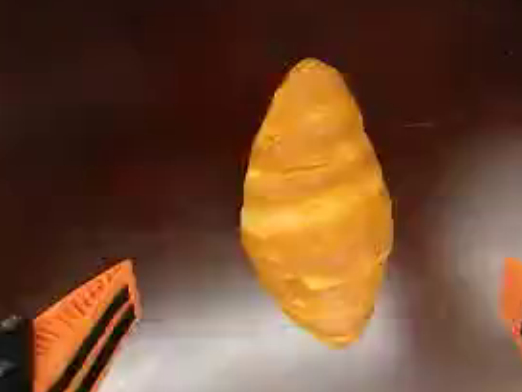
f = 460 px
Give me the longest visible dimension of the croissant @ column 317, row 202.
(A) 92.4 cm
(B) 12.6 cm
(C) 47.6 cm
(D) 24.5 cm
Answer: B
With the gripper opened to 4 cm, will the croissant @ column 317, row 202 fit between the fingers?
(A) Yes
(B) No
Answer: B
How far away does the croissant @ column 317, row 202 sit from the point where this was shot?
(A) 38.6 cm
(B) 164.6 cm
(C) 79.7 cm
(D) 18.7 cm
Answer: D
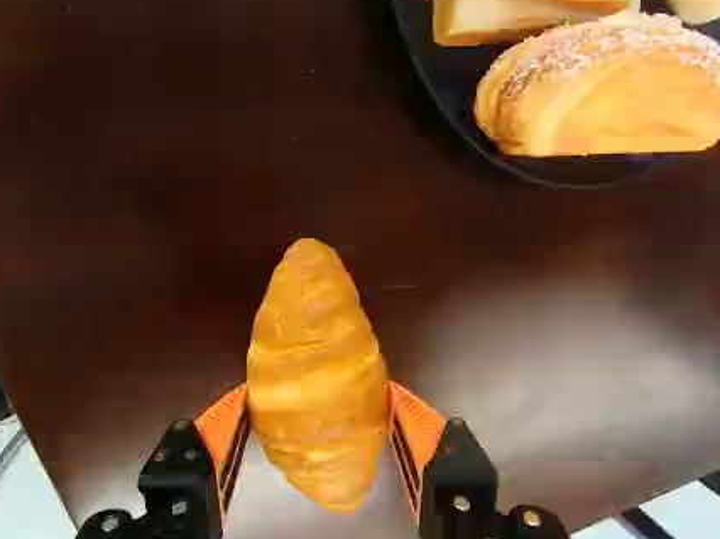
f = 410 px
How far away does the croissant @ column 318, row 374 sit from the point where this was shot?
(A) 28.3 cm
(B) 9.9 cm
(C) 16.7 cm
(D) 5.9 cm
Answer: C
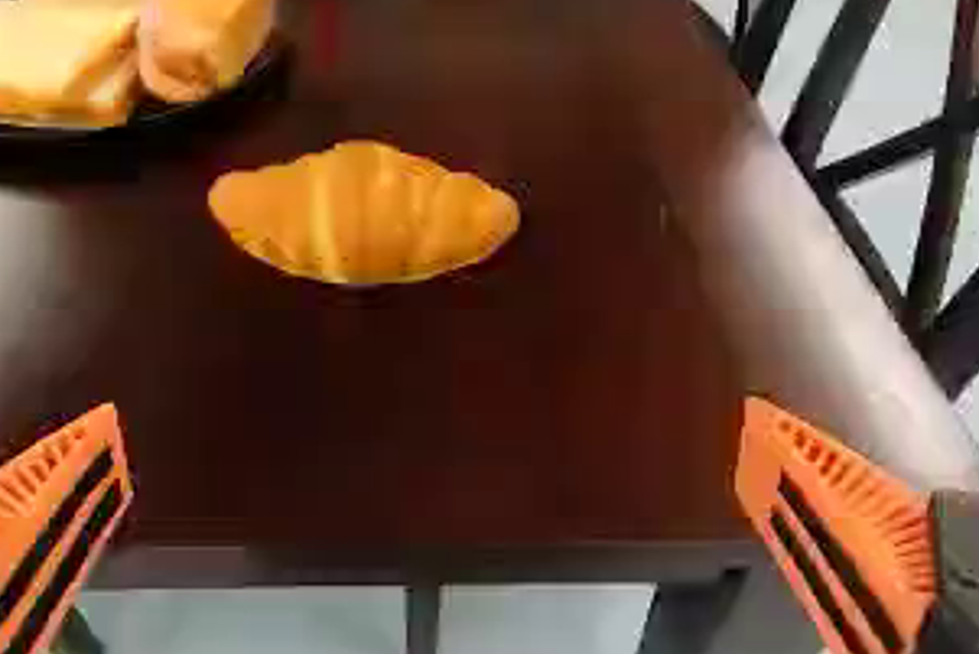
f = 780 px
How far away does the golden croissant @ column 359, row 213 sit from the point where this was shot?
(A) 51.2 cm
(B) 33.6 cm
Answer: B
